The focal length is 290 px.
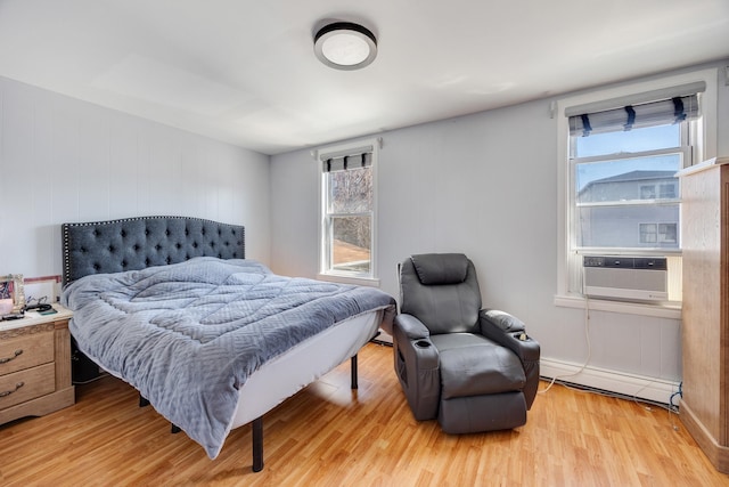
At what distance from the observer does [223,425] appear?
1.15 m

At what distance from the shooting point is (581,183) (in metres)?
2.38

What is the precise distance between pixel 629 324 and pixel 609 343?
20cm

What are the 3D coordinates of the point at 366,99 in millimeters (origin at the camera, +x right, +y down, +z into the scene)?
(14, -1196, 2457)

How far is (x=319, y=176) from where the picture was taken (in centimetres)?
370

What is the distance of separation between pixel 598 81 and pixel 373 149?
6.48 feet

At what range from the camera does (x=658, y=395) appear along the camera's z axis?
2.08 m

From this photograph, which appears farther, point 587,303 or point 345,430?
point 587,303

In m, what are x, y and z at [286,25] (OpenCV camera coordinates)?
(-0.42, -1.16, 1.58)

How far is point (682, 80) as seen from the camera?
1.98m

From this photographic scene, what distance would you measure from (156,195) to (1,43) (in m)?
1.38

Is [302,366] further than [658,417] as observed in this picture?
No

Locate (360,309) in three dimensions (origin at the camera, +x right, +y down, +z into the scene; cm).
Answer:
(-3, 46, 204)

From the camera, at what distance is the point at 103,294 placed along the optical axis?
2.09 metres

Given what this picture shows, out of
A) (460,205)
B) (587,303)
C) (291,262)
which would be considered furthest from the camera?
(291,262)

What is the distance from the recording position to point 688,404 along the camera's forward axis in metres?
1.81

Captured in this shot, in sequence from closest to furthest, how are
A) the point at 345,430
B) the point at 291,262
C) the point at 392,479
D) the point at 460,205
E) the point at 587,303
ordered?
the point at 392,479, the point at 345,430, the point at 587,303, the point at 460,205, the point at 291,262

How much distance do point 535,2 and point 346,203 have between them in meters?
2.52

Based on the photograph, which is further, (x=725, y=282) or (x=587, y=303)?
(x=587, y=303)

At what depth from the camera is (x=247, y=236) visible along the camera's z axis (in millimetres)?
3869

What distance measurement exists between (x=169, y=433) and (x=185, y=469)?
0.38 m

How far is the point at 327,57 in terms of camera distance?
1750 mm

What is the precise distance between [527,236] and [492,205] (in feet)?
1.29
